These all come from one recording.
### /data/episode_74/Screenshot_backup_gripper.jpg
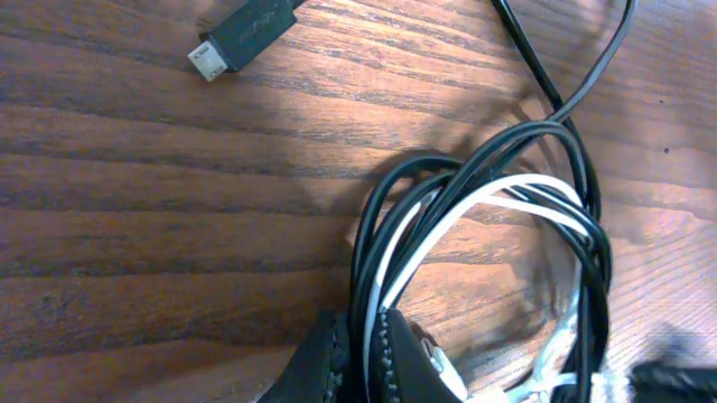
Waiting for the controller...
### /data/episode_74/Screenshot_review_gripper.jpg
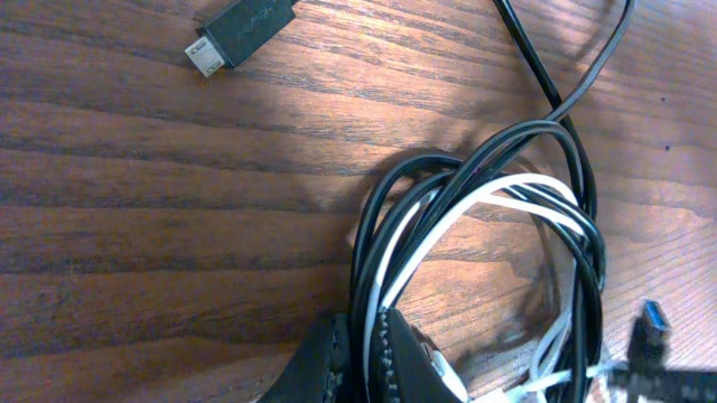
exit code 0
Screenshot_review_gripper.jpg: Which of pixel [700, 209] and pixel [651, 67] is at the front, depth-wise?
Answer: pixel [651, 67]
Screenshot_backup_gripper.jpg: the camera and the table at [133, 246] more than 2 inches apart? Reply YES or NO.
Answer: YES
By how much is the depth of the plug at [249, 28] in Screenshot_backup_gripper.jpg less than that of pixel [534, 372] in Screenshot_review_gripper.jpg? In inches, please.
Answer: 1.8
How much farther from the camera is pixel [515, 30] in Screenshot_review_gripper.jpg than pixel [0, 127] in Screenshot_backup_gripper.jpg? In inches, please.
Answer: 2.9
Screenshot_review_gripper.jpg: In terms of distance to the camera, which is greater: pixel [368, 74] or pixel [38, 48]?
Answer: pixel [368, 74]
